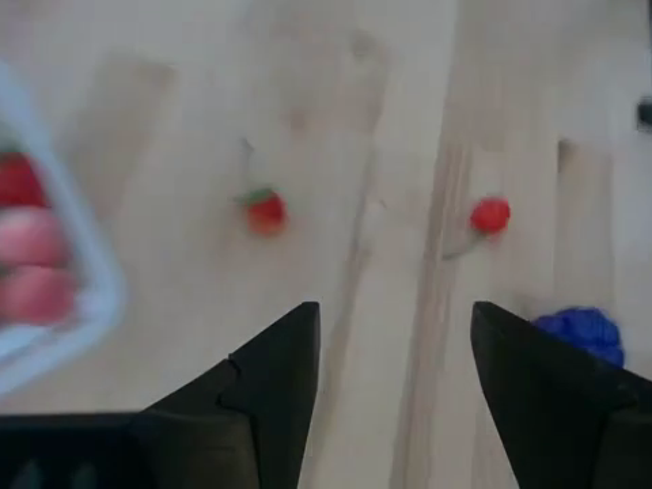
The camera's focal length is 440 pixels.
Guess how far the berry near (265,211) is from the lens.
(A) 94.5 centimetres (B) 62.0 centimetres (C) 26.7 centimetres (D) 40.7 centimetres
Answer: (C)
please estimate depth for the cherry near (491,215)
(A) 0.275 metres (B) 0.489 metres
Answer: (A)
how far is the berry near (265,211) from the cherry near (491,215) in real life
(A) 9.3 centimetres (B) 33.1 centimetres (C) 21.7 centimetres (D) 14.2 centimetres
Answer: (D)
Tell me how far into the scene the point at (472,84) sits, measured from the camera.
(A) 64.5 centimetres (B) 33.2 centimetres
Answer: (B)
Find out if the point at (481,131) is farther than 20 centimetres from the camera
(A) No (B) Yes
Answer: (B)
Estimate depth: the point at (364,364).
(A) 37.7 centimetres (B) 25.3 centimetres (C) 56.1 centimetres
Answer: (B)
